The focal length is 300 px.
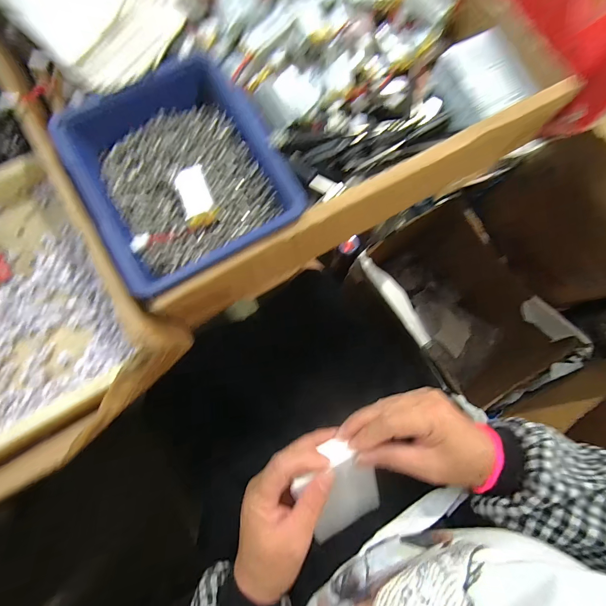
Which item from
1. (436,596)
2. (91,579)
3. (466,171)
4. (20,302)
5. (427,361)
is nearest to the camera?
(436,596)

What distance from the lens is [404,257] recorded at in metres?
0.872

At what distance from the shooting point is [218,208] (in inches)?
8.38

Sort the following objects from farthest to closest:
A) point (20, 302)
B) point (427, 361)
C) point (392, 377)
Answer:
1. point (392, 377)
2. point (427, 361)
3. point (20, 302)

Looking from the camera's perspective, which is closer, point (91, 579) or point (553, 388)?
point (553, 388)

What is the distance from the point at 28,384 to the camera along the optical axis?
21.2 cm

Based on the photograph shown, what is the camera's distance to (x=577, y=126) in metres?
0.252

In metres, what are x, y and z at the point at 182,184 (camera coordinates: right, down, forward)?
(-0.087, -0.085, 0.214)

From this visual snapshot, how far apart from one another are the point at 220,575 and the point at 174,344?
0.676 ft

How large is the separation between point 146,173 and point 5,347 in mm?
166

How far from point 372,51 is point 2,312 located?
375mm

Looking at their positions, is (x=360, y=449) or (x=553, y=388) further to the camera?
(x=553, y=388)

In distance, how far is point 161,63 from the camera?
0.225 m

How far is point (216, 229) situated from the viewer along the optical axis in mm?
212

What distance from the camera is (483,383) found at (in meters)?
0.743

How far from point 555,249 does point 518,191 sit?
0.140 metres

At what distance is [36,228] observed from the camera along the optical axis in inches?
9.44

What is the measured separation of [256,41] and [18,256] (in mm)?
247

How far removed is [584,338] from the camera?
0.610 meters

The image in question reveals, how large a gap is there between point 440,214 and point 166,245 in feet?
2.457

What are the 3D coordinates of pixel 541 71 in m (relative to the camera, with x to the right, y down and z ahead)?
(0.190, -0.184, 0.235)

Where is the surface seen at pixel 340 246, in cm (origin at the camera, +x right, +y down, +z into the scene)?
(10.0, -14.8, 78.4)
